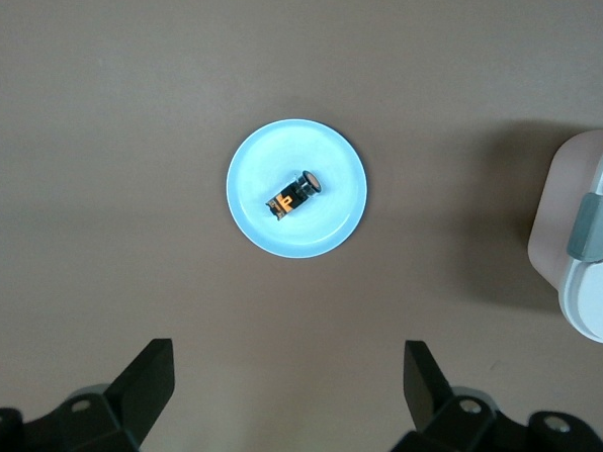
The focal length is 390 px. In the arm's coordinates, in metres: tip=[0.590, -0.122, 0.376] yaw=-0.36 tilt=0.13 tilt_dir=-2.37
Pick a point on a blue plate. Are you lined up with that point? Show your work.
Blue plate: pixel (286, 148)
Spot straight below the gripper: (321, 202)
Gap right in the image ≈ -0.044 m
Gap up in the image ≈ 0.075 m
Image right, in the arm's axes = (cos(yaw), sin(yaw)) = (cos(-0.36), sin(-0.36)) = (0.936, -0.352)
Image up, in the arm's axes = (-sin(yaw), cos(yaw)) = (0.352, 0.936)
Move = gap right × image right + gap up × image up = -0.044 × (0.936, -0.352) + 0.075 × (0.352, 0.936) = (-0.015, 0.086) m
Target = tip + move = (0.590, -0.122) + (-0.015, 0.086) = (0.575, -0.036) m
Length of the move = √((-0.015)² + 0.086²) = 0.087 m
Lined up (within 0.02 m)? 0.087 ≥ 0.02, so no
